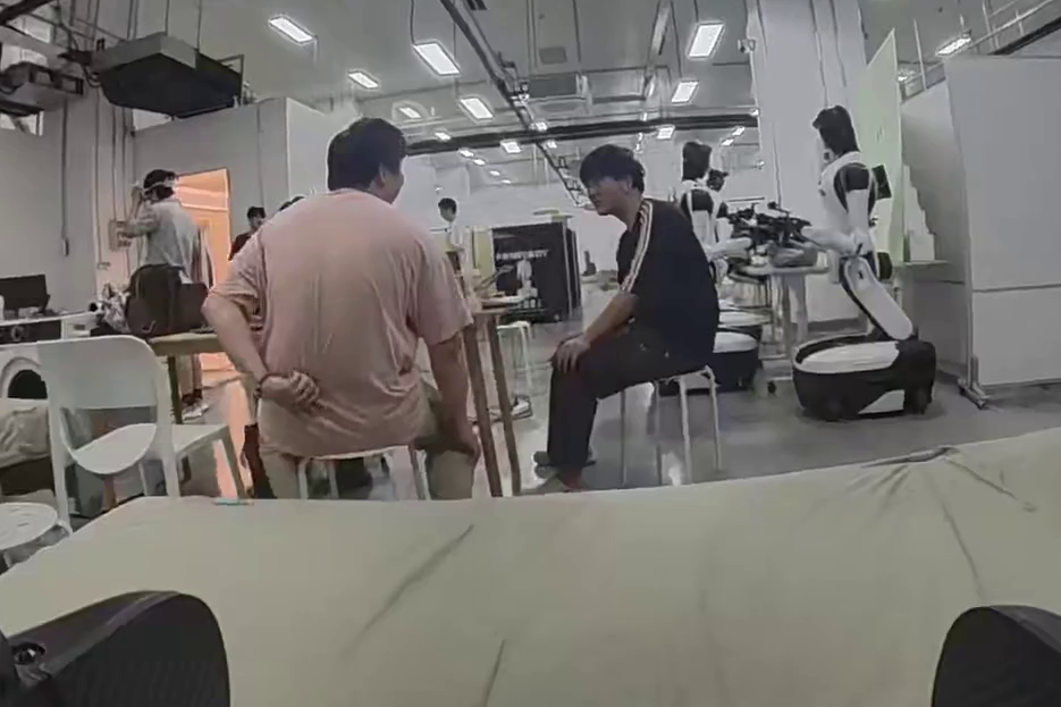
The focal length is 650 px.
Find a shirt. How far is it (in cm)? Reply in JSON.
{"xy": [343, 277], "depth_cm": 146.0}
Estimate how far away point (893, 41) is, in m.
3.388
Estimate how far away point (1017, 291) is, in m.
2.849
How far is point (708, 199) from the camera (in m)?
3.827
